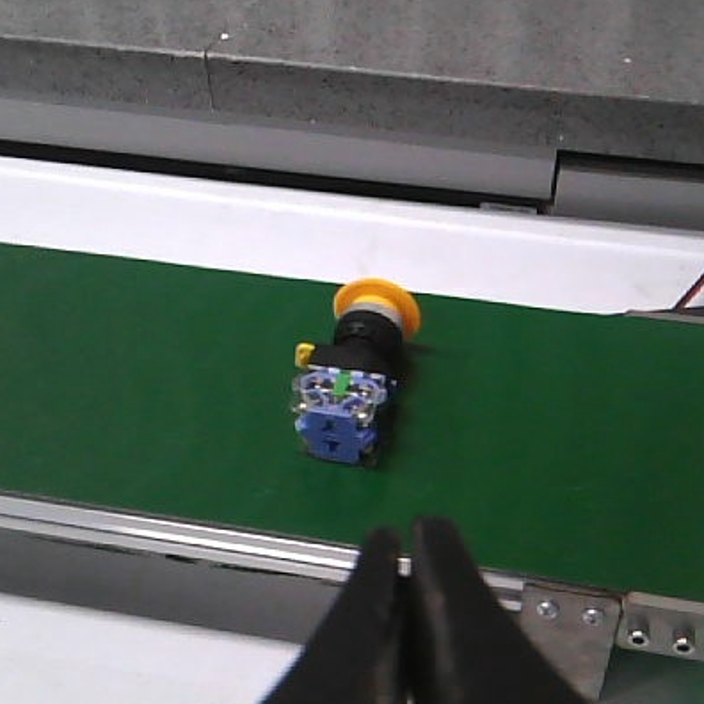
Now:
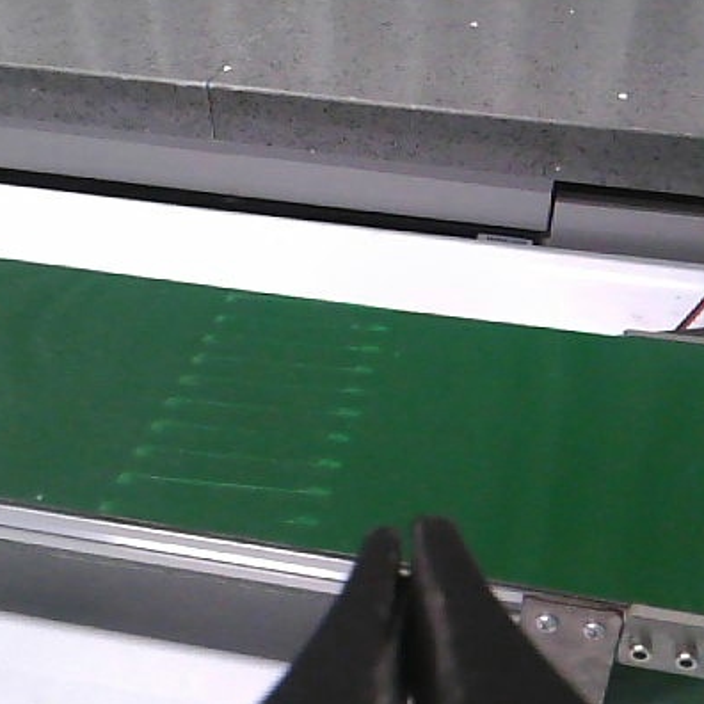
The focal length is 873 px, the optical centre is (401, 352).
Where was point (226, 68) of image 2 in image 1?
[224, 36]
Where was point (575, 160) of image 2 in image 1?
[578, 129]
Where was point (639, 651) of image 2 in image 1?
[637, 636]
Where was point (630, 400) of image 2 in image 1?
[630, 383]
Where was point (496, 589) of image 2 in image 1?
[497, 580]
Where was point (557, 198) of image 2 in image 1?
[560, 166]
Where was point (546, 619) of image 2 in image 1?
[547, 606]
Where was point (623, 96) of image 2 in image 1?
[627, 61]
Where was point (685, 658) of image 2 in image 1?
[682, 643]
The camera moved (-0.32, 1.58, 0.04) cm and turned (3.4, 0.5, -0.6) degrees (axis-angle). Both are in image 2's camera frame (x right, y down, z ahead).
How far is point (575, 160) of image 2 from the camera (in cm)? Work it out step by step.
Same point in image 1: (578, 129)
Lens distortion: small
Corrected for the turn = (578, 129) rotated by (-3.4, -0.5, 0.6) degrees = (570, 186)
Parallax in y = 186 - 160 = 26 px
Pixels from centre = 186 - 352 = -166 px
Depth = (focal length * move down - pixels from centre * move ahead) / parallax = (873 * 1.58 - (-166) * 0.04) / 26 = (1379.34 - (-6.64)) / 26 = 1385.98 / 26 = 53.3 cm
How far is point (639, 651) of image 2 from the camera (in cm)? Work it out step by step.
Same point in image 1: (637, 636)
Lens distortion: small
Corrected for the turn = (637, 636) rotated by (-3.4, -0.5, 0.6) degrees = (631, 696)
Parallax in y = 696 - 651 = 45 px
Pixels from centre = 696 - 352 = 344 px
Depth = (focal length * move down - pixels from centre * move ahead) / parallax = (873 * 1.58 - 344 * 0.04) / 45 = (1379.34 - 13.76) / 45 = 1365.58 / 45 = 30.3 cm
